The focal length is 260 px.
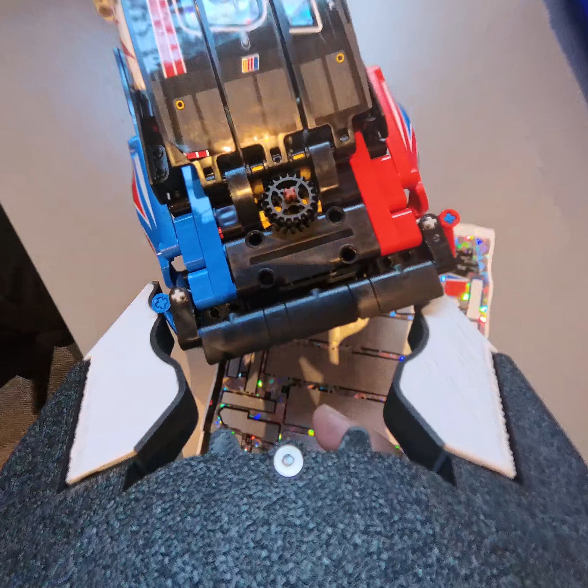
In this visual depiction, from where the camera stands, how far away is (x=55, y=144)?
19.0cm

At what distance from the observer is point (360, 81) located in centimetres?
9.2

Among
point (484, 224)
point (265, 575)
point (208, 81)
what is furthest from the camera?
point (484, 224)

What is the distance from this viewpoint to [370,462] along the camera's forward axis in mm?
51

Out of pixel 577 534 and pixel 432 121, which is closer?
pixel 577 534

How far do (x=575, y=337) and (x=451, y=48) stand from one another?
21.1 centimetres

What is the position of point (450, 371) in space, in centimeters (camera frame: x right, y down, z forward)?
(4.7, 2.3, 7.7)

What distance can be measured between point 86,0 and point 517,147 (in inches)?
13.62

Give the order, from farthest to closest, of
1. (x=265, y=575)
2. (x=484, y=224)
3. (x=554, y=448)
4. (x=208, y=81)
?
(x=484, y=224)
(x=208, y=81)
(x=554, y=448)
(x=265, y=575)

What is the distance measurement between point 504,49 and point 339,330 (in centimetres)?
22.9

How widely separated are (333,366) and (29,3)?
37.3 centimetres

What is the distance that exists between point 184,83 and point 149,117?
20mm

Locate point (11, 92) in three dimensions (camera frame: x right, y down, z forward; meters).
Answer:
(-0.219, -0.156, 0.198)

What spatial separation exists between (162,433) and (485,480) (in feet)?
0.23

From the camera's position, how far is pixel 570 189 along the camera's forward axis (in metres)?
0.17

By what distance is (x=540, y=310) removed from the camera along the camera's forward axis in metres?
0.16

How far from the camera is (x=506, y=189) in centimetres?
17.0

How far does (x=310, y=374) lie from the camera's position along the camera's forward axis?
6.21 inches

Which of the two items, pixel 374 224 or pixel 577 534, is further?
pixel 374 224

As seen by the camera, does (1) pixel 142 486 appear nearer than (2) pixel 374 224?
Yes

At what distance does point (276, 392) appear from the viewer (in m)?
0.16

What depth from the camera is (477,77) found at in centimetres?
18.3

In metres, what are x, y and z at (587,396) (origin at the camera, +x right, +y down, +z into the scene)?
(0.170, 0.060, 0.150)
